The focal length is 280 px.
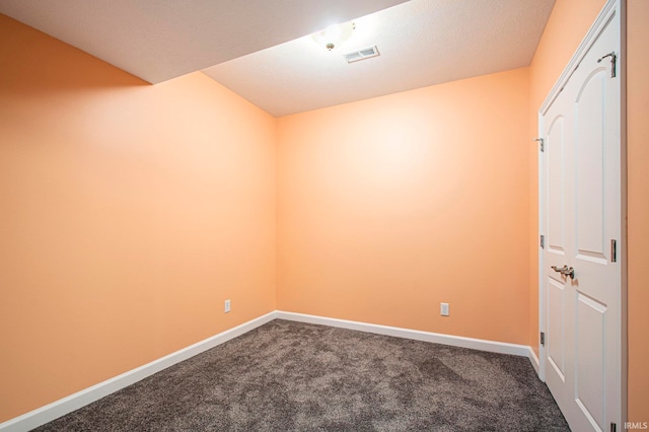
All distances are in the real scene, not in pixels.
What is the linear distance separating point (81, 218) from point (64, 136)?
55 centimetres

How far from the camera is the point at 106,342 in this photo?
6.61ft

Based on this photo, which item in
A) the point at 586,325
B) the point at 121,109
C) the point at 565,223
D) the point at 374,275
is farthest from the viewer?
the point at 374,275

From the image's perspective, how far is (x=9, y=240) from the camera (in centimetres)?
160

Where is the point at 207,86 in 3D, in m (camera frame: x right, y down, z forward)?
(-1.20, -1.32, 2.84)

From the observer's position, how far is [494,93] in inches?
107

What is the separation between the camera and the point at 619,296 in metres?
1.13

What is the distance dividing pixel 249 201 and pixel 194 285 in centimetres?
118

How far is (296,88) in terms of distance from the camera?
3061mm

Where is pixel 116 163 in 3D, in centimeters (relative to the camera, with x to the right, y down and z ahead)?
(-158, -40, 210)

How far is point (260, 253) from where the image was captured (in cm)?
357

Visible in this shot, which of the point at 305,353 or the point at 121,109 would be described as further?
the point at 305,353

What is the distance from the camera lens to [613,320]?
119 centimetres

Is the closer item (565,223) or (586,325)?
(586,325)

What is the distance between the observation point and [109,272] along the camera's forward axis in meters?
2.04

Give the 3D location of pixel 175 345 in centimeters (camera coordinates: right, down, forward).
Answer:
(-134, 117, 250)

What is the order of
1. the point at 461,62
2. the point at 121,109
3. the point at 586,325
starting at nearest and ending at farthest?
the point at 586,325 → the point at 121,109 → the point at 461,62

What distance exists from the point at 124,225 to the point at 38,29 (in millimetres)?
1312

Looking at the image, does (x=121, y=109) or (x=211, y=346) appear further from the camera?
(x=211, y=346)

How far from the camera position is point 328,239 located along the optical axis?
3539 millimetres

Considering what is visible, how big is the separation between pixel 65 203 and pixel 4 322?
745mm

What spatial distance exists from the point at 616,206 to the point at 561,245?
0.78 m

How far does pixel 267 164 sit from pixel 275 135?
486 mm
